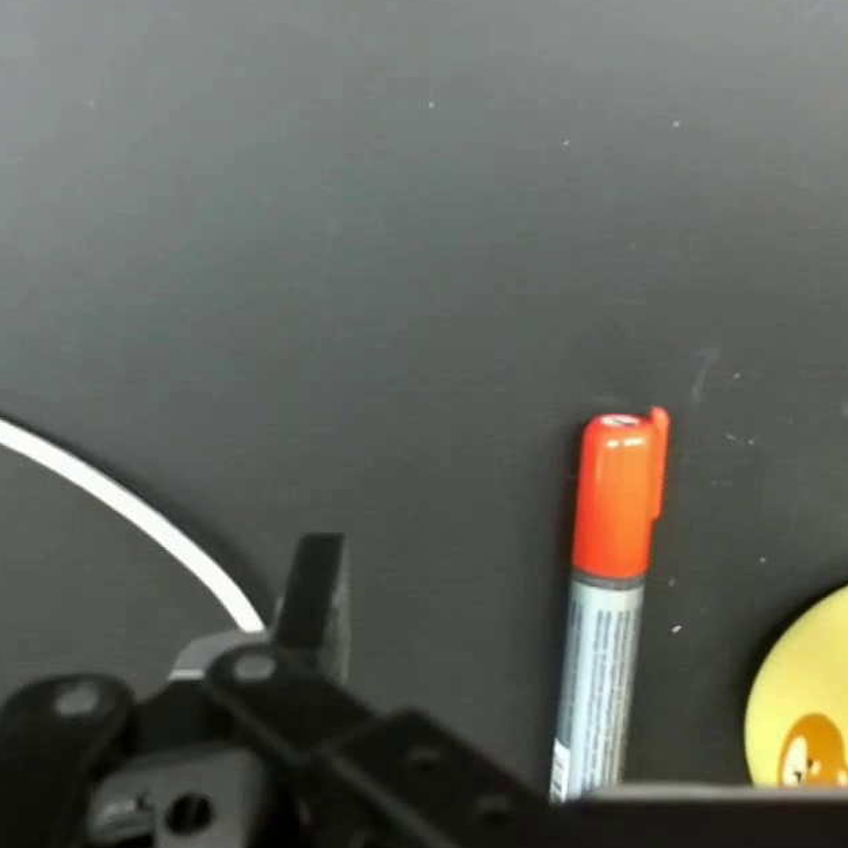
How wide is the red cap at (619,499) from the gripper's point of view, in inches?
0.8 in.

